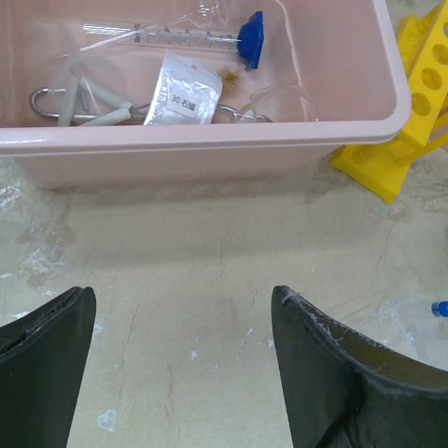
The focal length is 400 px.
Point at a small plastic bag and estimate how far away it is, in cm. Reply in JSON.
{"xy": [187, 93], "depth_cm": 35.8}
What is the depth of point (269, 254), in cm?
37.9
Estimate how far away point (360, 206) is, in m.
0.415
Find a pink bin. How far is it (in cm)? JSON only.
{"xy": [0, 39], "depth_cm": 30.1}
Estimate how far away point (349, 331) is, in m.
0.099
